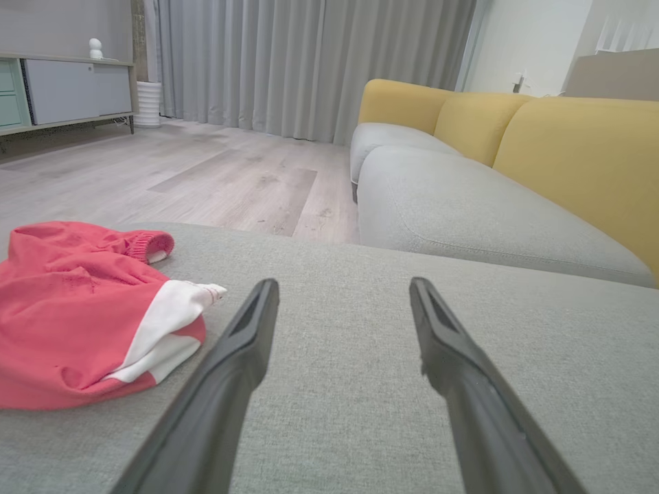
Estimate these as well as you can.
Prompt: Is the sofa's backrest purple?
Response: No, it's yellow.

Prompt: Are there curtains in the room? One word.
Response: Yes

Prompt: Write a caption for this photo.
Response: A gripper reaches over a grey cushioned seat with a crumpled red and white garment in a bright living room.

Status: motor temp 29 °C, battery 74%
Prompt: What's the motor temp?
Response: The motor temperature is 29 °C.

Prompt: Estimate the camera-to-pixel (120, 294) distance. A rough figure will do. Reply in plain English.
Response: Somewhere near 8 in.

